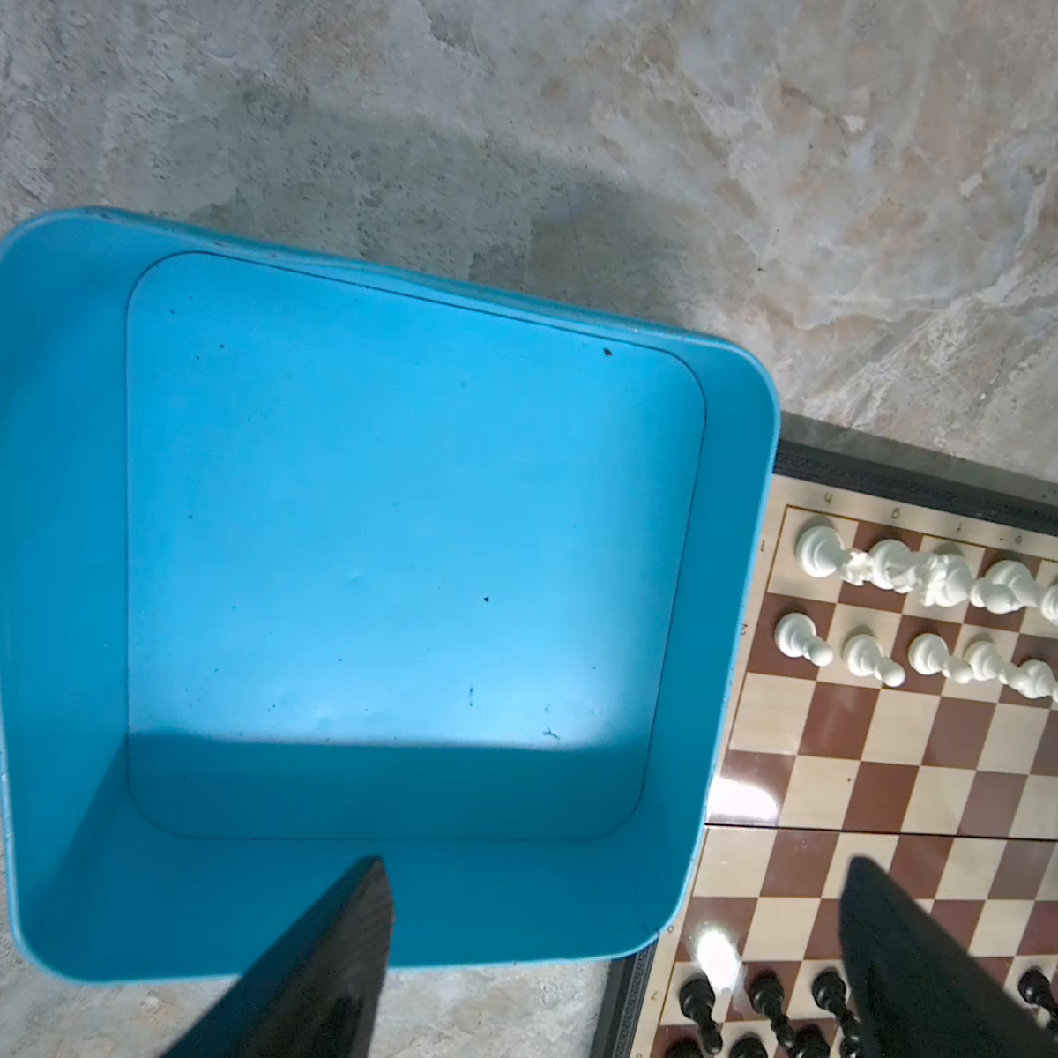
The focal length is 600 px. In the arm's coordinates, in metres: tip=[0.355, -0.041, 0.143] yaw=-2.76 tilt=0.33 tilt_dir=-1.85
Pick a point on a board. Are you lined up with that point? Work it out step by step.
Board: at (1010, 802)
Going straight down, the gripper lands at: (533, 614)
Error right in the picture ~ 0.218 m
Error up in the picture ~ -0.098 m
Picture right, in the arm's axes = (cos(yaw), sin(yaw)) = (cos(-2.76), sin(-2.76)) = (-0.928, -0.372)
Picture up, in the arm's axes = (-sin(yaw), cos(yaw)) = (0.372, -0.928)
Move = error right * picture right + error up * picture up = 0.218 * (-0.928, -0.372) + (-0.098) * (0.372, -0.928) = (-0.239, 0.010) m
Goal = tip + move = (0.355, -0.041) + (-0.239, 0.010) = (0.116, -0.031) m
Length of the move = sqrt((-0.239)**2 + 0.010**2) = 0.239 m
Lined up (within 0.02 m)? 0.239 >= 0.02, so no
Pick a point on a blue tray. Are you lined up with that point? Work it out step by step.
Blue tray: at (376, 509)
Going straight down, the gripper lands at: (533, 614)
Error right in the picture ~ -0.052 m
Error up in the picture ~ 0.039 m
Picture right, in the arm's axes = (cos(yaw), sin(yaw)) = (cos(-2.76), sin(-2.76)) = (-0.928, -0.372)
Picture up, in the arm's axes = (-sin(yaw), cos(yaw)) = (0.372, -0.928)
Move = error right * picture right + error up * picture up = -0.052 * (-0.928, -0.372) + 0.039 * (0.372, -0.928) = (0.063, -0.017) m
Goal = tip + move = (0.355, -0.041) + (0.063, -0.017) = (0.418, -0.058) m
Length of the move = sqrt(0.063**2 + (-0.017)**2) = 0.065 m
Lined up (within 0.02 m)? 0.065 >= 0.02, so no
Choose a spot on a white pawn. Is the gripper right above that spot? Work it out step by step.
White pawn: at (864, 651)
Going straight down, the gripper lands at: (533, 614)
Error right in the picture ~ 0.126 m
Error up in the picture ~ -0.017 m
Picture right, in the arm's axes = (cos(yaw), sin(yaw)) = (cos(-2.76), sin(-2.76)) = (-0.928, -0.372)
Picture up, in the arm's axes = (-sin(yaw), cos(yaw)) = (0.372, -0.928)
Move = error right * picture right + error up * picture up = 0.126 * (-0.928, -0.372) + (-0.017) * (0.372, -0.928) = (-0.123, -0.031) m
Goal = tip + move = (0.355, -0.041) + (-0.123, -0.031) = (0.232, -0.072) m
Length of the move = sqrt((-0.123)**2 + (-0.031)**2) = 0.127 m
Lined up (within 0.02 m)? 0.127 >= 0.02, so no
